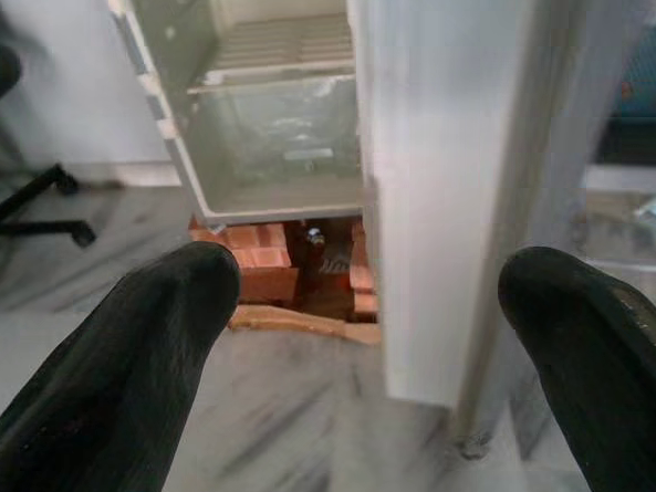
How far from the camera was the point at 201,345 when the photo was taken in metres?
0.09

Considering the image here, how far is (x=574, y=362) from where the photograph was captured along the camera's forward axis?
0.08m

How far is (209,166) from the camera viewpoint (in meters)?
0.87

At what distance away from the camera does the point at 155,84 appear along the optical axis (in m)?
0.70

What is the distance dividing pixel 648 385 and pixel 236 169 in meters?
0.92

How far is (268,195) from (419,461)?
1.853 feet

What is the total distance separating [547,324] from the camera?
85mm

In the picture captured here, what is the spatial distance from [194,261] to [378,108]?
0.24 m

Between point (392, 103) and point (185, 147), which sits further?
point (185, 147)

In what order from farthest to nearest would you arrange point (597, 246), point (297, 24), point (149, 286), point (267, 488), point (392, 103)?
point (597, 246)
point (297, 24)
point (267, 488)
point (392, 103)
point (149, 286)

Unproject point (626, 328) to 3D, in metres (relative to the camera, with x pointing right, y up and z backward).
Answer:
(0.045, -0.012, -0.066)

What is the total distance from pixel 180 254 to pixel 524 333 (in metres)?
0.07

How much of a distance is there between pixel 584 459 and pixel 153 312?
0.07 meters

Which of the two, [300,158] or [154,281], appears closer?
[154,281]

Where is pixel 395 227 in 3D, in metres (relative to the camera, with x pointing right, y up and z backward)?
(0.055, 0.015, -0.366)

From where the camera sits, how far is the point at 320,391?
87.1 cm

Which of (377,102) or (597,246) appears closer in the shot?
(377,102)

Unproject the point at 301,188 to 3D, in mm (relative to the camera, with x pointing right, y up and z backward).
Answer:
(-53, 117, -913)

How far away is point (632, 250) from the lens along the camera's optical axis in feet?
3.38

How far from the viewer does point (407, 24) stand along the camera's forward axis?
261 millimetres

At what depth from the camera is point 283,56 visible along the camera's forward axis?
0.80 meters

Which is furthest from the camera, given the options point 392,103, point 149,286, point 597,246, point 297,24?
point 597,246
